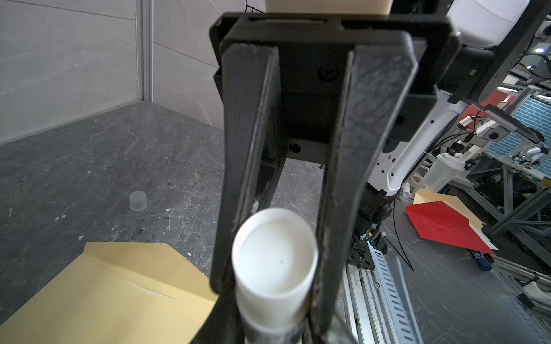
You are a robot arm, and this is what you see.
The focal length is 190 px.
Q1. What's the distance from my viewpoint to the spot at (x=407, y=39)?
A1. Roughly 6.2cm.

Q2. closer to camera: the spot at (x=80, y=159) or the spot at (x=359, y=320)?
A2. The spot at (x=359, y=320) is closer.

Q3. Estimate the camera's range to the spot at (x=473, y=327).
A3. It's roughly 39.0cm from the lens.

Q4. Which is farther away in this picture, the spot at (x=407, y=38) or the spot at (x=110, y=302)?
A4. The spot at (x=110, y=302) sits farther back.

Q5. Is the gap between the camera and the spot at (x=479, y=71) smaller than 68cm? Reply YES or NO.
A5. YES

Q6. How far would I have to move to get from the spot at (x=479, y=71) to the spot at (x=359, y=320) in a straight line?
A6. roughly 41.3cm

